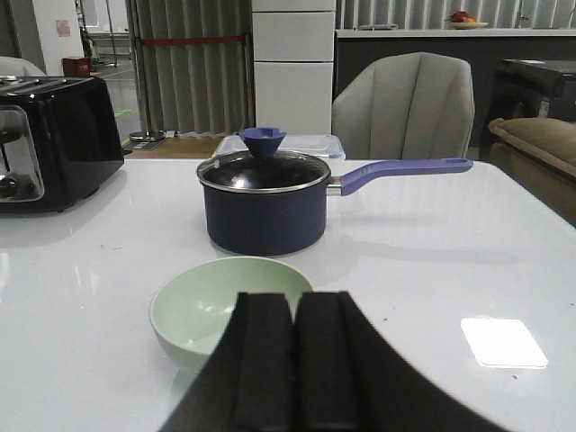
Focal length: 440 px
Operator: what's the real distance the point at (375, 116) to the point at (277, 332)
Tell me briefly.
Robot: The Euclidean distance from the point at (375, 116) to the point at (277, 332) measures 62.5 in.
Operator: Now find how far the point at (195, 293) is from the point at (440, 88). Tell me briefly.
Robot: The distance from the point at (440, 88) to the point at (195, 293) is 51.4 in.
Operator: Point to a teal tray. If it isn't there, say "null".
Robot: null
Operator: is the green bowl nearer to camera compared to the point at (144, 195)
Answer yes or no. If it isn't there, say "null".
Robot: Yes.
